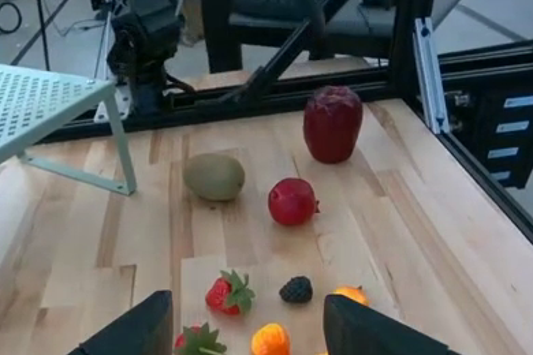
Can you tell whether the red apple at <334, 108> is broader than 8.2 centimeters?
No
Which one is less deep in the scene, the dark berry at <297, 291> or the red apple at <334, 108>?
Measured from the camera, the closer of the dark berry at <297, 291> and the red apple at <334, 108> is the dark berry.
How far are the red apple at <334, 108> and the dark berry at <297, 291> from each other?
The Euclidean distance from the red apple at <334, 108> to the dark berry at <297, 291> measures 0.226 meters.
